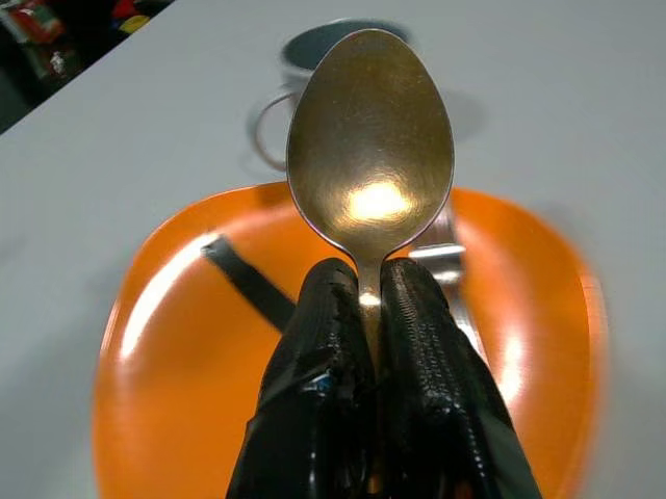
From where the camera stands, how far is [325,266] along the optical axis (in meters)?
0.098

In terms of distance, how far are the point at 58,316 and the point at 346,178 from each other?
20.5cm

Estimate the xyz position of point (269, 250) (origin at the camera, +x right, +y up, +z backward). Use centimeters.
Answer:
(-3.6, -0.2, -23.2)

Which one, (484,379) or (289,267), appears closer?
(484,379)

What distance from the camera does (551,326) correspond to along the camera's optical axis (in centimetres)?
17.4

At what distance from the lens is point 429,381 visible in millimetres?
60

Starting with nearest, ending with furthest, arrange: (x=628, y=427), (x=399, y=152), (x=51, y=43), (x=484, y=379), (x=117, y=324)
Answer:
(x=484, y=379), (x=399, y=152), (x=628, y=427), (x=117, y=324), (x=51, y=43)

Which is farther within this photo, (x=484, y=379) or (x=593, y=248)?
(x=593, y=248)

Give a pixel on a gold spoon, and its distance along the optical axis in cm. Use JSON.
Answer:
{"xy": [370, 155], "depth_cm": 11.5}

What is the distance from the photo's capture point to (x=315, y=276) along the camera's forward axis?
0.307ft

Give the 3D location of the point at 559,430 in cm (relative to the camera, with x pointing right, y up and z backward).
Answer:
(7.9, -6.5, -14.9)

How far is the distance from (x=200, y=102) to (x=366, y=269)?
1.059 feet

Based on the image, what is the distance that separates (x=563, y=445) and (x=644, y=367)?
0.172 ft

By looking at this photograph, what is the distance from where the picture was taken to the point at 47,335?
0.741 feet

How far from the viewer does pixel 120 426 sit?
0.178 metres

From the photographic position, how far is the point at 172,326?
0.209 m

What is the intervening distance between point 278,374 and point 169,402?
145 millimetres

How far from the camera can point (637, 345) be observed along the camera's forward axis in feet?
0.567
